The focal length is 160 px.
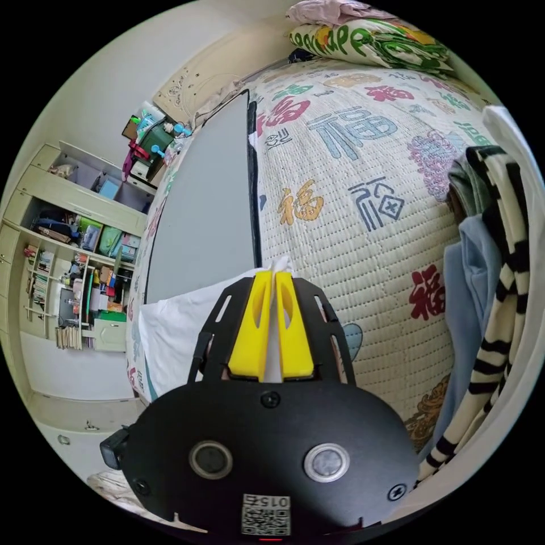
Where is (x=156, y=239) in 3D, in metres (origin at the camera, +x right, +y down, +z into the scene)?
(-0.410, -0.133, 0.467)

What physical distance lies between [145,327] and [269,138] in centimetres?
59.1

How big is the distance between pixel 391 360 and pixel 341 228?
0.490 feet

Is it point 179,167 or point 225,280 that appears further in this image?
point 179,167

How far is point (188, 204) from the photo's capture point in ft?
1.16

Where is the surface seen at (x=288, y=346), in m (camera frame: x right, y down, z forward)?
(0.007, 0.031, 0.069)

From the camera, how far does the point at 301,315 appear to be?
8.5cm

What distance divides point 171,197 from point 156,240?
0.17m

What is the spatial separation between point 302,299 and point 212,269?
0.18m

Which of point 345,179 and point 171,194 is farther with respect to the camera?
point 171,194

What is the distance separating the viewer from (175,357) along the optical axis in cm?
25.4

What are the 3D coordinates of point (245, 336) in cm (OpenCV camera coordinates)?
(-1.3, 2.8, 7.3)

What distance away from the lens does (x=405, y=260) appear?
0.418ft

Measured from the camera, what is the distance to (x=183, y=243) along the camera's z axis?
315 millimetres

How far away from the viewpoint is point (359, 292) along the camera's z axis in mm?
148

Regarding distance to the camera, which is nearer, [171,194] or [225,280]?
[225,280]

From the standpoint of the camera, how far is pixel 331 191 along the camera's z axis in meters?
0.18

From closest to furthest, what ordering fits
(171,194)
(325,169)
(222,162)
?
(325,169) → (222,162) → (171,194)

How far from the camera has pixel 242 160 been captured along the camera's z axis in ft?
0.91

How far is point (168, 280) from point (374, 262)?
1.284 ft

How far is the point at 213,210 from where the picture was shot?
0.28 m

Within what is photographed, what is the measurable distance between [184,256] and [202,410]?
31.4 cm

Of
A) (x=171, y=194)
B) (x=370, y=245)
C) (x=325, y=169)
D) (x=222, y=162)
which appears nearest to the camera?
(x=370, y=245)
